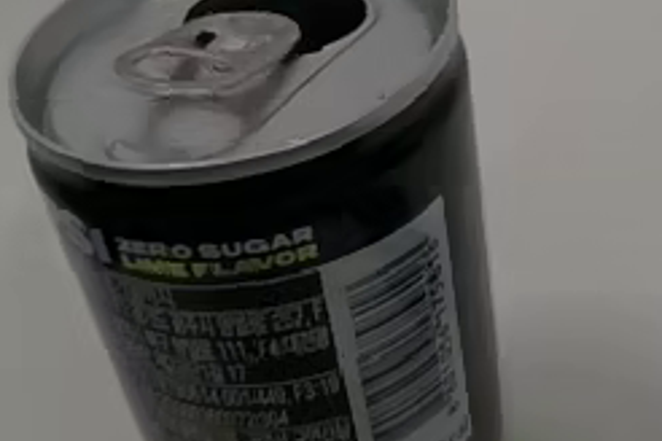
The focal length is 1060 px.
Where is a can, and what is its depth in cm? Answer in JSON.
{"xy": [273, 203], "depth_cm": 10.3}
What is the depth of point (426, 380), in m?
0.12
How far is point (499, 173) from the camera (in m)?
0.25
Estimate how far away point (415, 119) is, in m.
0.11
